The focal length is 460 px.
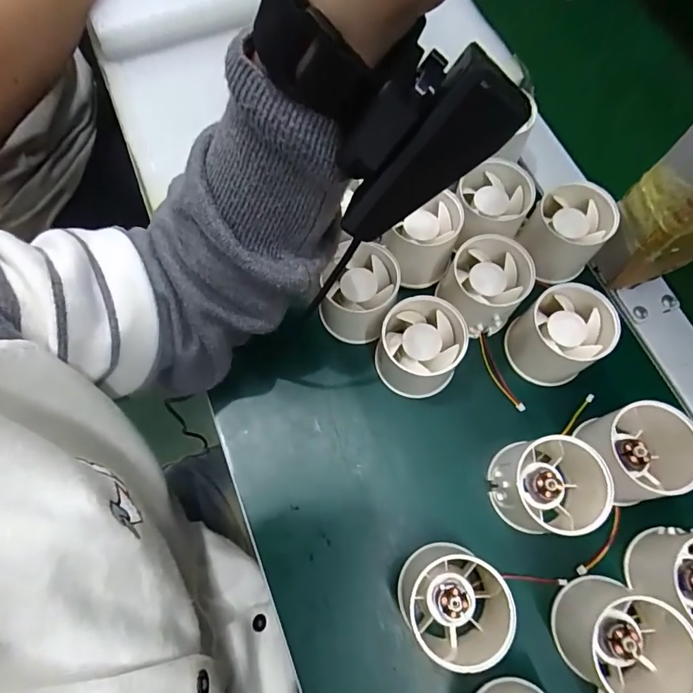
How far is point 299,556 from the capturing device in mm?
285

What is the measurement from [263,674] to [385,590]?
0.175m

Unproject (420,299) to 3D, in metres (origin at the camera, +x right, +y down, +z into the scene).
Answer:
(0.046, -0.029, 0.284)

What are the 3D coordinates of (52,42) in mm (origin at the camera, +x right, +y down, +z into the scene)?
(-270, -279, 423)

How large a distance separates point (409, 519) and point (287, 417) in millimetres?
103

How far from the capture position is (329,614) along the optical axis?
10.82 inches

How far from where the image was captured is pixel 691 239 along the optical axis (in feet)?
0.931

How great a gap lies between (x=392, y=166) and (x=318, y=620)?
0.836 feet

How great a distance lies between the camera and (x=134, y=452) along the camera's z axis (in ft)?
0.876

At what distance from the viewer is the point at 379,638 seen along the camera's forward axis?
270mm

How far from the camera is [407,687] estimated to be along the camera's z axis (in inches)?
10.21

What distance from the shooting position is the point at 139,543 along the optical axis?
0.702 ft

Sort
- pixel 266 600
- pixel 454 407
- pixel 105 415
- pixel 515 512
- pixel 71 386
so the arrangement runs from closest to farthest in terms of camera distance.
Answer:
pixel 71 386
pixel 105 415
pixel 515 512
pixel 454 407
pixel 266 600

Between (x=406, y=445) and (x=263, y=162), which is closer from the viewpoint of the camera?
(x=263, y=162)

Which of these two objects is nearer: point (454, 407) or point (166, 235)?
point (166, 235)

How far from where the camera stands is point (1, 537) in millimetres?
172

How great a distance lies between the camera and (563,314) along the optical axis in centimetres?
29.4

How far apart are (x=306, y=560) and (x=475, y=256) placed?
0.223m

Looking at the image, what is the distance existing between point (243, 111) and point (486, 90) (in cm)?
8.4

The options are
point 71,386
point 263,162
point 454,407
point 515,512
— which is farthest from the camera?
point 454,407

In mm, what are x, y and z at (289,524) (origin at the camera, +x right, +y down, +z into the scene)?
(-36, 111, 289)

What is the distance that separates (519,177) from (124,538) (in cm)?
32.0

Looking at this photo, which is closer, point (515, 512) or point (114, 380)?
point (114, 380)
